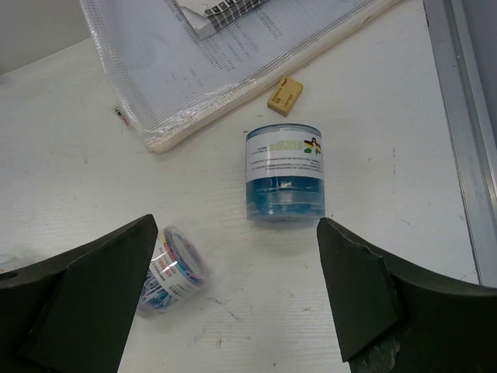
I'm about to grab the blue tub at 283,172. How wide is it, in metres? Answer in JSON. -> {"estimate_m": 0.060}
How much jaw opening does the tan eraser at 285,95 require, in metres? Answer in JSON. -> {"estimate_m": 0.023}
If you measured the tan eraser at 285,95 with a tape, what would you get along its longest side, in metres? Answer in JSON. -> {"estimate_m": 0.034}
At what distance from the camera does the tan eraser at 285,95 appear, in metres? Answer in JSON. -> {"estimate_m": 0.290}
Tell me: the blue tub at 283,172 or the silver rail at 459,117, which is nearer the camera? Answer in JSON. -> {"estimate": "blue tub"}
